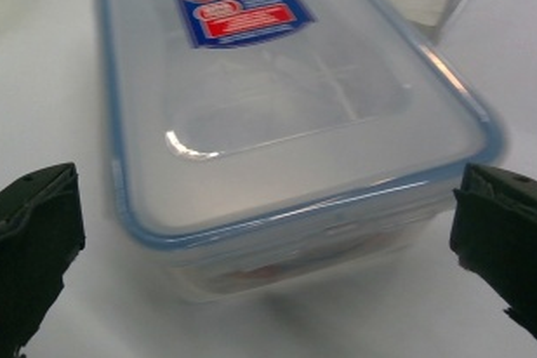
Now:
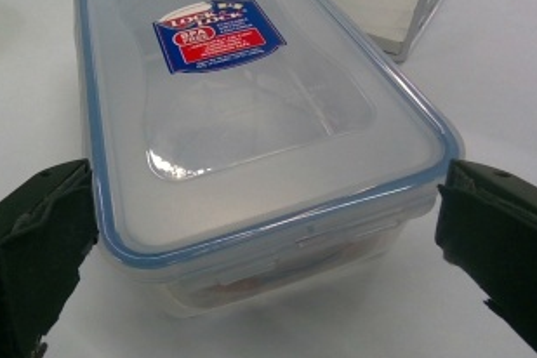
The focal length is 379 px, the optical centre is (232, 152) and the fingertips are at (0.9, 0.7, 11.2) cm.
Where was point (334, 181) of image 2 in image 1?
[359, 169]
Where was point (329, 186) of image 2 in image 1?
[355, 174]
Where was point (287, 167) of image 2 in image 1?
[310, 152]
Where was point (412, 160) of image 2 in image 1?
[449, 148]
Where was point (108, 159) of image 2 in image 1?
[126, 135]
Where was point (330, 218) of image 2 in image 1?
[351, 208]
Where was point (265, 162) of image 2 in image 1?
[285, 146]
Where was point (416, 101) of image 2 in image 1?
[455, 86]
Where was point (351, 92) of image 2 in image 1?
[384, 75]
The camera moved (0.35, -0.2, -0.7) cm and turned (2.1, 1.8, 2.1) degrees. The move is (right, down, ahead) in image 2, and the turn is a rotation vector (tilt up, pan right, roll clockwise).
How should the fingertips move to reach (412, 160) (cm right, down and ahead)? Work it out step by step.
Same point in image 1: (449, 148)
Lens distortion: small
Without the rotation = (449, 148) rotated by (-2.1, -1.8, -2.1) degrees = (433, 154)
Disparity in x = 433 − 412 = 21 px
Pixels from centre = 433 − 232 = 201 px
Depth = (focal length × move right − pixels from centre × move ahead) ÷ disparity = (379 × 0.35 − 201 × (-0.7)) ÷ 21 = (132.65 − (-140.7)) ÷ 21 = 273.35 ÷ 21 = 13.0 cm
Right of the camera = (x − centre x) × depth ÷ focal length = (412 − 232) × 13.0 ÷ 379 = 6.2 cm
Down from the camera = (y − centre y) × depth ÷ focal length = (160 − 152) × 13.0 ÷ 379 = 0.3 cm
From the fingertips = (right, down, depth) − fingertips = (6.2, 0.3, 13.0) − (0.9, 0.7, 11.2) = (5.3, -0.4, 1.8) cm
Would the fingertips close on that exact spot? no
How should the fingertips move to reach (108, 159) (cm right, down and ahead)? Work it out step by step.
Same point in image 1: (126, 135)
Lens distortion: small
Without the rotation = (126, 135) rotated by (-2.1, -1.8, -2.1) degrees = (113, 153)
Disparity in y = 153 − 159 = -6 px, too small to triangulate
Depth by eye ≈ 12.9 cm
Right of the camera = (x − centre x) × depth ÷ focal length = (108 − 232) × 12.9 ÷ 379 = -4.2 cm
Down from the camera = (y − centre y) × depth ÷ focal length = (159 − 152) × 12.9 ÷ 379 = 0.2 cm
From the fingertips = (right, down, depth) − fingertips = (-4.2, 0.2, 12.9) − (0.9, 0.7, 11.2) = (-5.1, -0.5, 1.7) cm
Would the fingertips close on that exact spot? no
